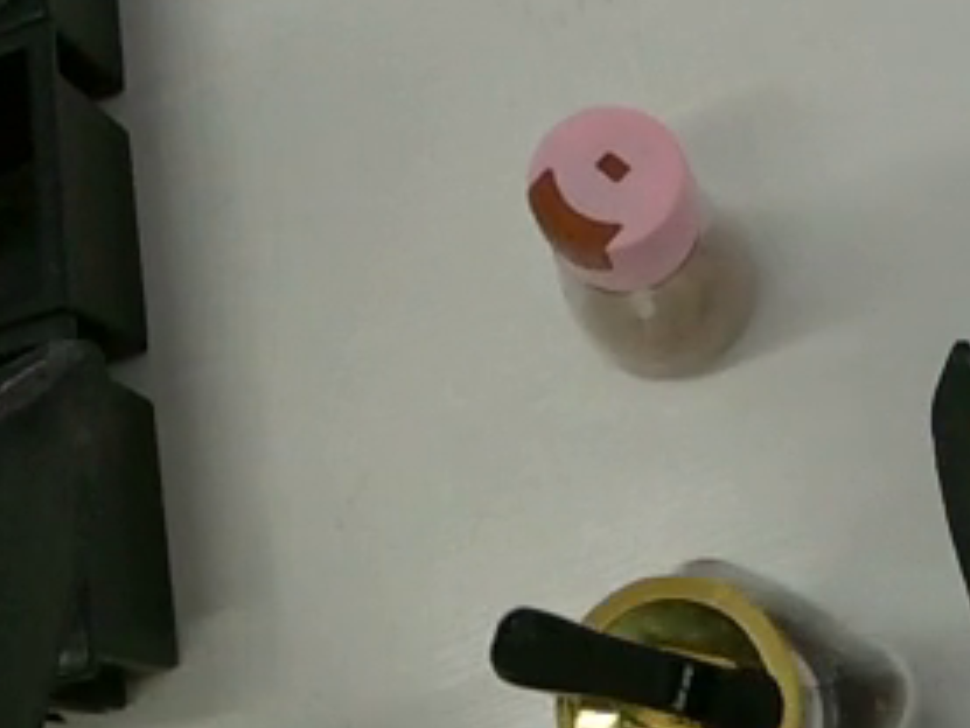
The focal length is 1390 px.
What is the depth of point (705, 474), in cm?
46.3
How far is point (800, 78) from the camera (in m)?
0.510
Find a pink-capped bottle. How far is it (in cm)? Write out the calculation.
Location: (660, 281)
Edges: (566, 289), (702, 202)
Size in pixels = sqrt((702 - 566)^2 + (289 - 202)^2) = 161 px
Physical size: about 5.1 cm
Distance = focal length * physical size / size in pixels = 1390 * 5.1 / 161 = 44.0 cm
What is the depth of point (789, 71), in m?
0.513
